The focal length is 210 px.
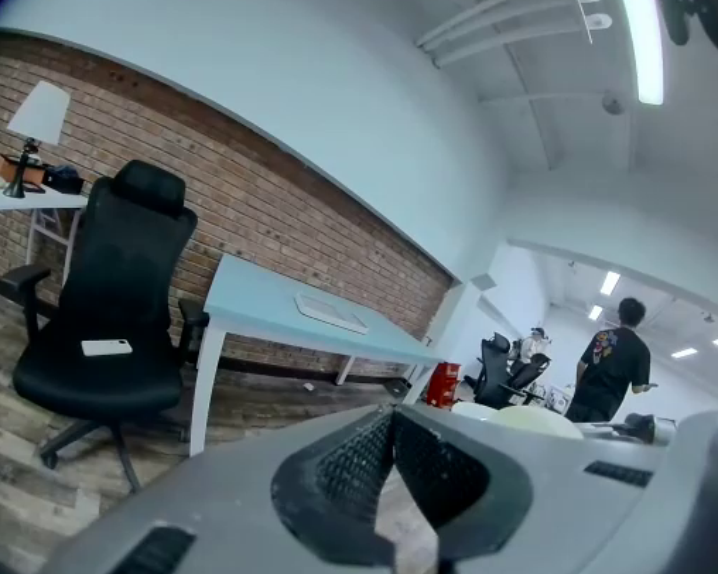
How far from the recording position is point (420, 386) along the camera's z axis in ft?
4.139

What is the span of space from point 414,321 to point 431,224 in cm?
107.1

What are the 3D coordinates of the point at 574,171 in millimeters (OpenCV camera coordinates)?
(2561, -1486, 1650)

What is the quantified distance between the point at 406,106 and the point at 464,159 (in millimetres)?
819

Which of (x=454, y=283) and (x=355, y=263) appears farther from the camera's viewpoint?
(x=454, y=283)

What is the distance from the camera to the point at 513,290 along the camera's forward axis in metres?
3.194

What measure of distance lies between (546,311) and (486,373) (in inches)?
217.61

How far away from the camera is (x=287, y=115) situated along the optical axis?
1038 millimetres

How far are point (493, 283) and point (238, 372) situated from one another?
275.6cm

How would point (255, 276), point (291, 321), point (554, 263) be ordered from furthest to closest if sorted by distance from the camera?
point (554, 263) > point (255, 276) > point (291, 321)

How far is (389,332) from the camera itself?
1.267 m

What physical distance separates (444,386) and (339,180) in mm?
2370

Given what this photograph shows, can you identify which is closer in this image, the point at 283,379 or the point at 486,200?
the point at 283,379

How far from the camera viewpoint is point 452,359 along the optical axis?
287.2cm

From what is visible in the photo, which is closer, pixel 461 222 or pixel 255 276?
pixel 255 276

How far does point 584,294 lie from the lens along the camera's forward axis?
3.645 metres

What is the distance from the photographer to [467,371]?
10.952 ft

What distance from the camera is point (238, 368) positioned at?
57.22 inches

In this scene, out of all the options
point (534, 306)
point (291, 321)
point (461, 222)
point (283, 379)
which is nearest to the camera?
point (291, 321)

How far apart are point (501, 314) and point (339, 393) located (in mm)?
3066

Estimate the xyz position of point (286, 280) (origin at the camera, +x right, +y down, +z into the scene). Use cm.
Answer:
(-45.6, -4.1, 133.0)

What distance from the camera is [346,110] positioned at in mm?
1173

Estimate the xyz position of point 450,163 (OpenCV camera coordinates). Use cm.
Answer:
(80.6, -116.1, 170.6)
